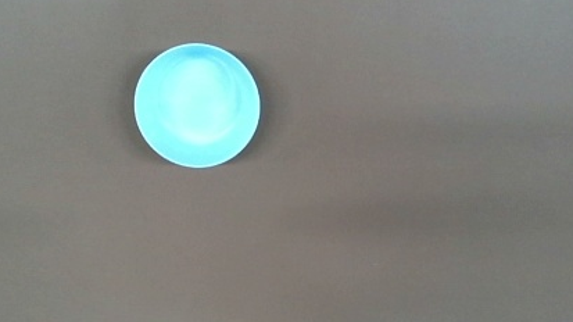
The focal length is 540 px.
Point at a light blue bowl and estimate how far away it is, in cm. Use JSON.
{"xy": [197, 103], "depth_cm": 55.5}
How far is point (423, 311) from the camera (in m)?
0.650
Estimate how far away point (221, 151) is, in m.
0.542
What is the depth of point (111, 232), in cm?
59.2
